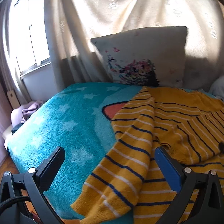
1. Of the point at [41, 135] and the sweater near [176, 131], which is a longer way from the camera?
The point at [41, 135]
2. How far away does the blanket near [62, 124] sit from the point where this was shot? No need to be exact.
~297 mm
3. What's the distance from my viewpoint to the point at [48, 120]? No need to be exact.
~322 mm
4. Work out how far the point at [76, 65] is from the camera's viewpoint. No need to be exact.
~558 mm
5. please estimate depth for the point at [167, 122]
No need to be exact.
~235 mm
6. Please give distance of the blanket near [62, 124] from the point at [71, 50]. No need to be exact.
~451 mm
